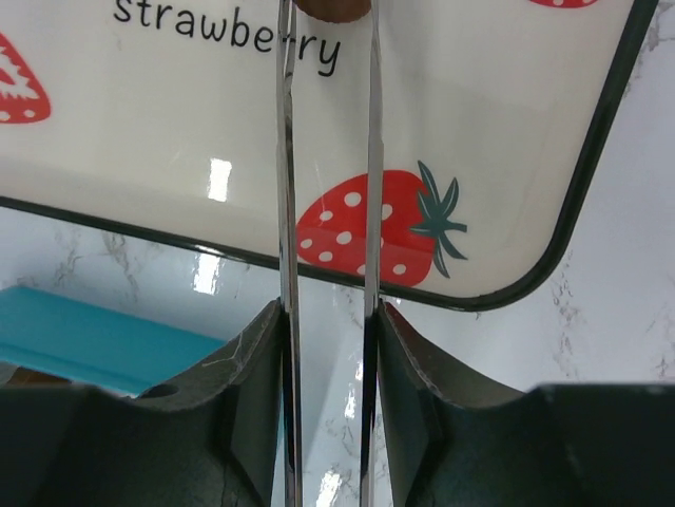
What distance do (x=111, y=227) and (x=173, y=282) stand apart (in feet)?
0.144

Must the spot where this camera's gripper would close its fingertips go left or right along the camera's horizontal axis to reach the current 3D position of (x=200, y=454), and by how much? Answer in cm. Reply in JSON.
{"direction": "left", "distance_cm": 1.6}

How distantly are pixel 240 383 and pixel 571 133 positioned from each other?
0.188m

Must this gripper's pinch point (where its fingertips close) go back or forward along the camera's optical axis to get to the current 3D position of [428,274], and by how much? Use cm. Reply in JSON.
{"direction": "forward", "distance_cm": 5.9}

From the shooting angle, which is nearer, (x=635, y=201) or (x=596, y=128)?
(x=596, y=128)

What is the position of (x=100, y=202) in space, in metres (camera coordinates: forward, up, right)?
(0.214, 0.027, -0.123)

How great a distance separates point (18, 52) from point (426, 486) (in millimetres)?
254

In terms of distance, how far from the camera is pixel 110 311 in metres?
0.233

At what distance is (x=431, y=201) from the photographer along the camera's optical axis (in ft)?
0.672

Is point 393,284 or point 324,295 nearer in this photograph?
point 393,284

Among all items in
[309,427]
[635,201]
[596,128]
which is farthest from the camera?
[309,427]

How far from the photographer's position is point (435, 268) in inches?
8.23

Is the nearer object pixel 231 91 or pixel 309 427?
pixel 231 91

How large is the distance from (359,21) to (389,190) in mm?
79

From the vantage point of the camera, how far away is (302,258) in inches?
8.07

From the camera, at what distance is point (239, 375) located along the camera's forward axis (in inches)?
3.31

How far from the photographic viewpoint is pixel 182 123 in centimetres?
20.3

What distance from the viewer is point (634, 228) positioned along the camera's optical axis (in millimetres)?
205

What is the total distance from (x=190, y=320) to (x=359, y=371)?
100 millimetres

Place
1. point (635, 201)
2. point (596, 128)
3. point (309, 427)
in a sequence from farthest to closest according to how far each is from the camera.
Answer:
1. point (309, 427)
2. point (635, 201)
3. point (596, 128)

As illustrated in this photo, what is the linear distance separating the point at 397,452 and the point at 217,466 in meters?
0.052

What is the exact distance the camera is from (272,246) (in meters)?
0.209

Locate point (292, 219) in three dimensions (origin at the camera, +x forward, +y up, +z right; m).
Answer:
(0.210, 0.018, -0.022)

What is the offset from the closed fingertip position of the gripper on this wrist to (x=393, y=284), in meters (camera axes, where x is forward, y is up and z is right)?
(0.055, 0.006, 0.031)

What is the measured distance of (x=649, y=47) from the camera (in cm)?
18.6

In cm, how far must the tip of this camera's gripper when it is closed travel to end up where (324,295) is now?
7.6

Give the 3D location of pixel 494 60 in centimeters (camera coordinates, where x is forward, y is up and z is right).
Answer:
(18.8, 8.9, 7.3)
